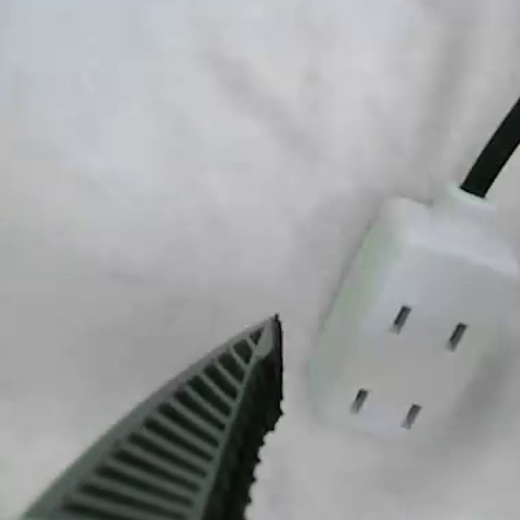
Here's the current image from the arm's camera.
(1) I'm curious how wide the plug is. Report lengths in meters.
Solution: 0.039 m.
